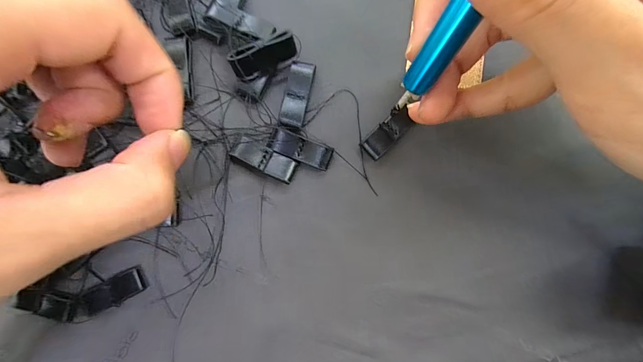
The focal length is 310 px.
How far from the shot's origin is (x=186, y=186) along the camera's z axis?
13.4 centimetres

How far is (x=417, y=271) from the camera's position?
138 millimetres

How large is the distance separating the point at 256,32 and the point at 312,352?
0.140m

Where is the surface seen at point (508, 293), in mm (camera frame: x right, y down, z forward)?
(81, 49, 133)

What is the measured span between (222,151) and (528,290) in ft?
0.479

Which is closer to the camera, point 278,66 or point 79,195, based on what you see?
point 79,195

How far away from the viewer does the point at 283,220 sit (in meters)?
0.139

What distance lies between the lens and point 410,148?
0.442 feet

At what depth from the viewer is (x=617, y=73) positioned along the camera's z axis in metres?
0.065

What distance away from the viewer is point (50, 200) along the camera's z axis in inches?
2.61

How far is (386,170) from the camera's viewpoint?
0.137m

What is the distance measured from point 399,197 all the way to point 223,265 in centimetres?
8.3

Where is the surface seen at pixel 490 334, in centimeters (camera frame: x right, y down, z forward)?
(7.3, 6.6, 13.2)

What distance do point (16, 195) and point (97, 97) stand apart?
0.038 m

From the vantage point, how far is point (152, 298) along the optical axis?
0.446 ft

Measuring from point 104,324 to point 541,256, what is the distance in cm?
19.4

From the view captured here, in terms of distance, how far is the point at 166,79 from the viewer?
92mm

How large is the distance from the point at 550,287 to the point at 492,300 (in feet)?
0.083

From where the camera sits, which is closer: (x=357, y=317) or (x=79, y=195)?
(x=79, y=195)

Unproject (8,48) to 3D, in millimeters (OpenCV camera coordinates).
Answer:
(-60, -25, 59)

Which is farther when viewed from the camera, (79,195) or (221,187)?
(221,187)
